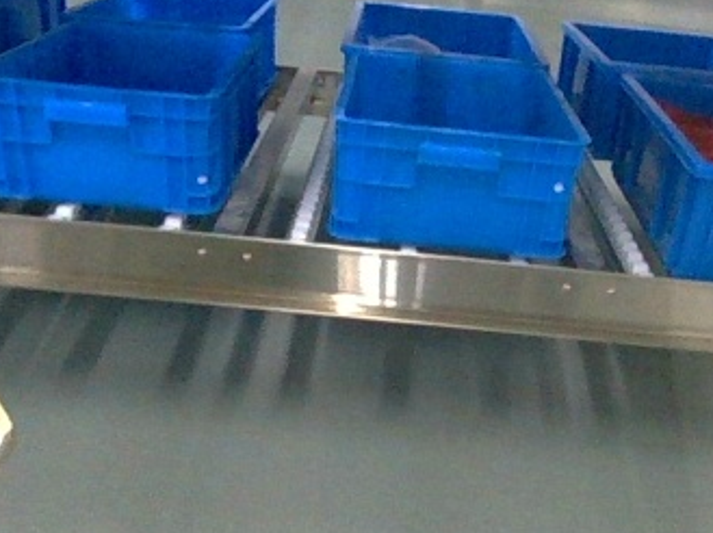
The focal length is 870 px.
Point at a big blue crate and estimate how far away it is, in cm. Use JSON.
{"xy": [456, 150], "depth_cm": 109.7}
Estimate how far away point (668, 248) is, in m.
1.150
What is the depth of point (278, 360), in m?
1.507
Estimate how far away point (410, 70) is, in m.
1.483
